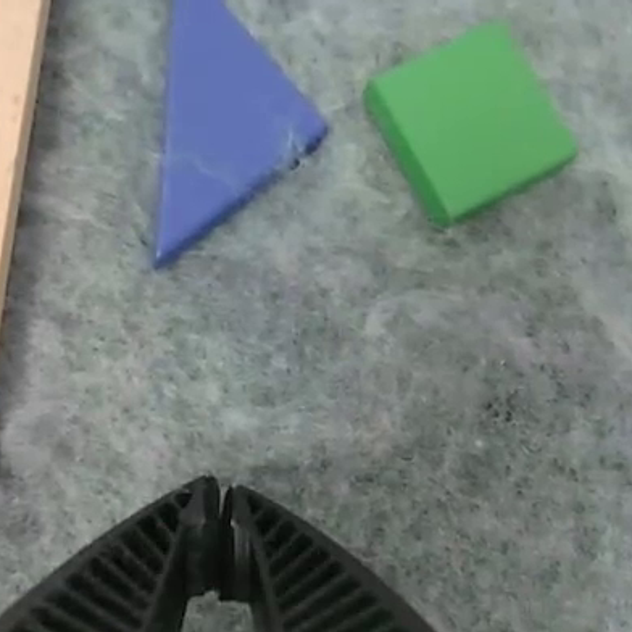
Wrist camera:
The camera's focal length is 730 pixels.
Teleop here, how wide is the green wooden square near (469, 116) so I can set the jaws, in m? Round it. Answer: 0.04 meters, roughly.
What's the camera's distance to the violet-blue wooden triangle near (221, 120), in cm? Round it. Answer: Somewhere near 16 centimeters.
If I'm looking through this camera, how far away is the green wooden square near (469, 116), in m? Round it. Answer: Around 0.17 meters.
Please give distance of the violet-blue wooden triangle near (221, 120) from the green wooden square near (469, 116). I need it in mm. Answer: Roughly 56 millimeters in a straight line.
